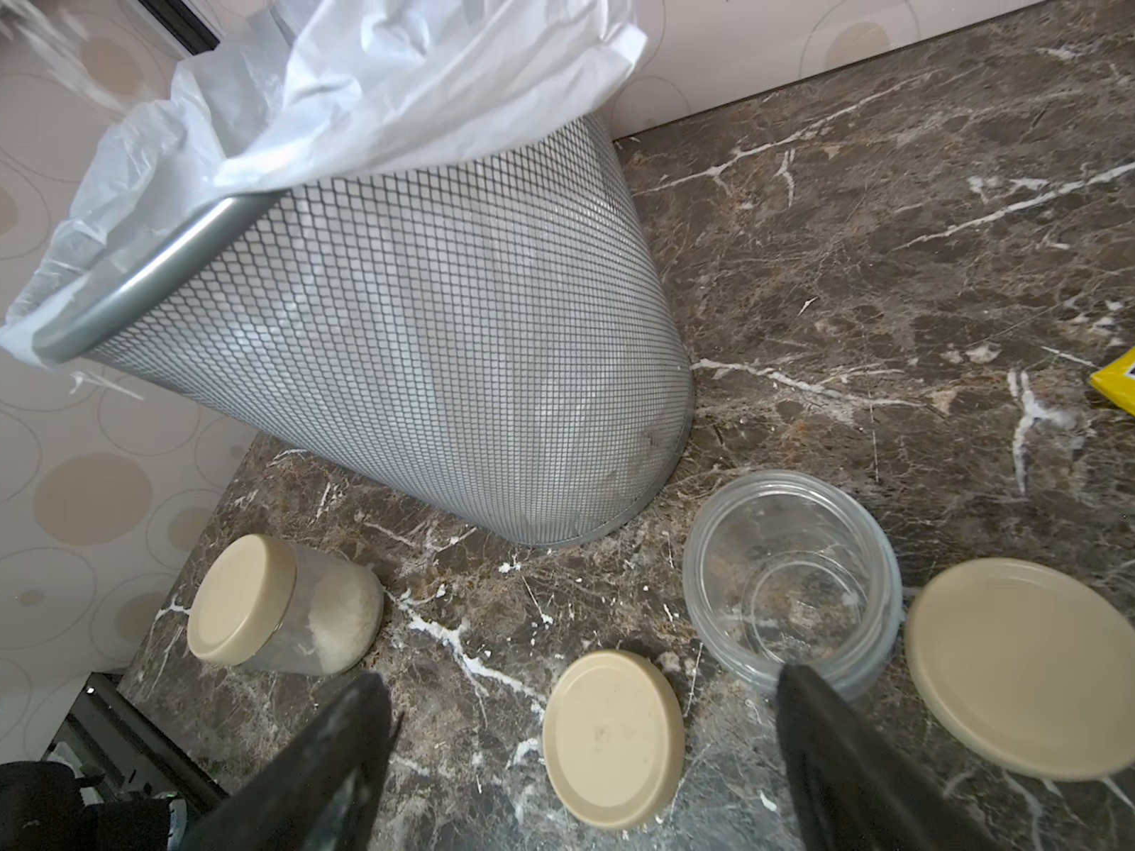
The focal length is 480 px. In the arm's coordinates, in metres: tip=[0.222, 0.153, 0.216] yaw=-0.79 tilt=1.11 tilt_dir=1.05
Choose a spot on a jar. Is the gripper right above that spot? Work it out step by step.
Jar: pixel (285, 610)
Spot straight below the gripper: (772, 738)
Error right in the image ≈ -0.294 m
Error up in the image ≈ 0.068 m
Image right, in the arm's axes = (cos(yaw), sin(yaw)) = (cos(-0.79), sin(-0.79)) = (0.704, -0.710)
Image up, in the arm's axes = (-sin(yaw), cos(yaw)) = (0.710, 0.704)
Move = error right × image right + error up × image up = -0.294 × (0.704, -0.710) + 0.068 × (0.710, 0.704) = (-0.159, 0.257) m
Target = tip + move = (0.222, 0.153) + (-0.159, 0.257) = (0.063, 0.410) m
Distance to move = √((-0.159)² + 0.257²) = 0.302 m
Lined up (within 0.02 m)? 0.302 ≥ 0.02, so no
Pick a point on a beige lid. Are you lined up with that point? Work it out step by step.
Beige lid: pixel (242, 595)
Spot straight below the gripper: (772, 738)
Error right in the image ≈ -0.314 m
Error up in the image ≈ 0.075 m
Image right, in the arm's axes = (cos(yaw), sin(yaw)) = (cos(-0.79), sin(-0.79)) = (0.704, -0.710)
Image up, in the arm's axes = (-sin(yaw), cos(yaw)) = (0.710, 0.704)
Move = error right × image right + error up × image up = -0.314 × (0.704, -0.710) + 0.075 × (0.710, 0.704) = (-0.168, 0.276) m
Target = tip + move = (0.222, 0.153) + (-0.168, 0.276) = (0.054, 0.429) m
Distance to move = √((-0.168)² + 0.276²) = 0.323 m
Lined up (within 0.02 m)? 0.323 ≥ 0.02, so no
